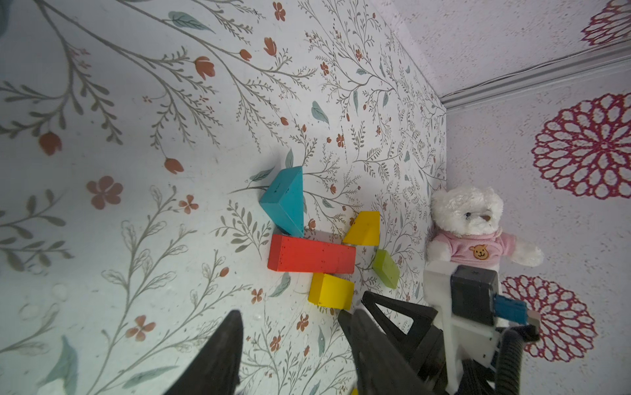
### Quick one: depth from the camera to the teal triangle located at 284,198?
~17.6 cm

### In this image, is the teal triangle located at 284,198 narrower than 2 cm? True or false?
false

